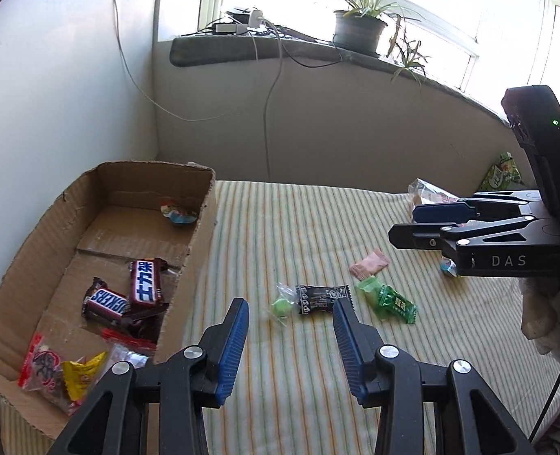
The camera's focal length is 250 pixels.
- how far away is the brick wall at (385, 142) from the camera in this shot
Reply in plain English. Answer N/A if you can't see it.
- N/A
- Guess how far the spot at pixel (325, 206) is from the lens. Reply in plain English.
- That's 31.6cm.
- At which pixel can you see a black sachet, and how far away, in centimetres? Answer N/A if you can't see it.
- (322, 294), 21.2cm
